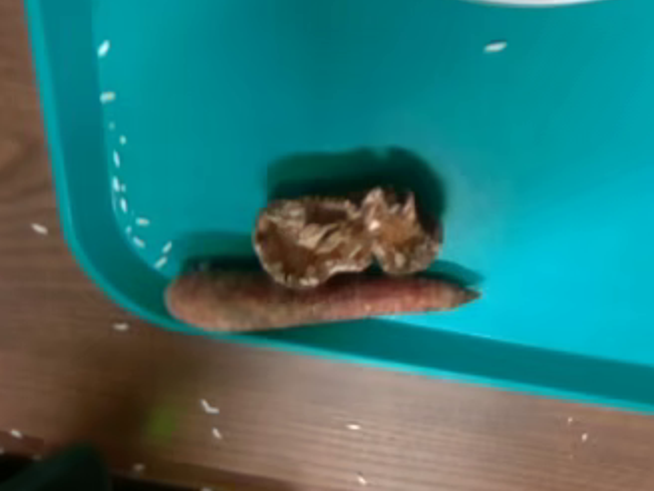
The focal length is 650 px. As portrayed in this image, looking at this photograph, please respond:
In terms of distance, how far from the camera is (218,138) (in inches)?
9.98

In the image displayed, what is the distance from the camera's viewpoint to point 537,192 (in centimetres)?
23.7

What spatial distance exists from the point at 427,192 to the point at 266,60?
0.076 meters

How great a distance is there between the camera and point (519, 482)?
12.78 inches

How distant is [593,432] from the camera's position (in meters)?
0.296

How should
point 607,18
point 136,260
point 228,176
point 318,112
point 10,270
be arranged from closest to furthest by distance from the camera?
point 607,18, point 318,112, point 228,176, point 136,260, point 10,270

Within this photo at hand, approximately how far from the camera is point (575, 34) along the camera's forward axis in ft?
0.671

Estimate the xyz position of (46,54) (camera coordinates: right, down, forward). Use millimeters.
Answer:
(-95, -65, 232)

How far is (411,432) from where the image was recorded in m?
0.320

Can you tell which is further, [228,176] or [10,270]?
[10,270]

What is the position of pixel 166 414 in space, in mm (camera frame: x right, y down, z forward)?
(-83, 88, 348)

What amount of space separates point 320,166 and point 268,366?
112 millimetres

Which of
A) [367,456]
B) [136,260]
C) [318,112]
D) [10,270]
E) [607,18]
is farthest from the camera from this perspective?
[367,456]

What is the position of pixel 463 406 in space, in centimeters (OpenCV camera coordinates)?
(6.6, 7.7, 30.4)

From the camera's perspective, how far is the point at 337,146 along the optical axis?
24.5cm

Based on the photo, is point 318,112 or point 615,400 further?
point 615,400

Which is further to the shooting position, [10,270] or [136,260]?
[10,270]

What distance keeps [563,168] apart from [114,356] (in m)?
0.231

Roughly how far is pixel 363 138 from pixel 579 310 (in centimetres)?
11.5

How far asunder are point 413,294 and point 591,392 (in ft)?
0.302

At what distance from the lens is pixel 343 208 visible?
23.8 cm

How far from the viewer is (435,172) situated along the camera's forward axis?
0.792 ft
